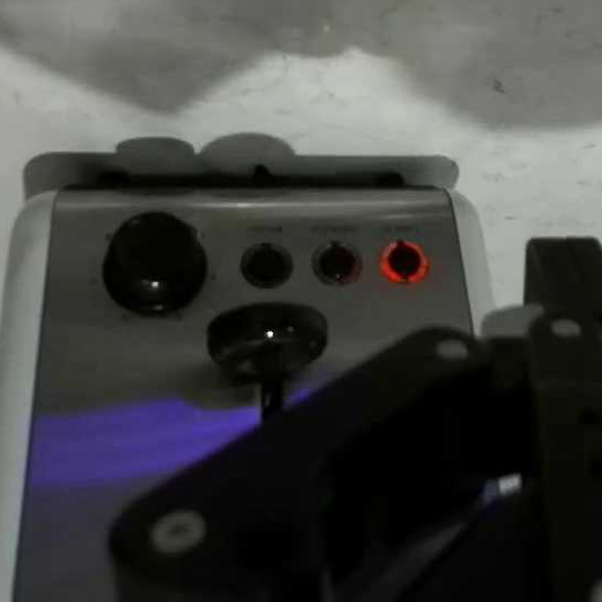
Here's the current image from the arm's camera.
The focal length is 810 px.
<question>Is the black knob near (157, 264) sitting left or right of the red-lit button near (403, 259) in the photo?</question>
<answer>left</answer>
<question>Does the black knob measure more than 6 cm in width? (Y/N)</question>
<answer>N</answer>
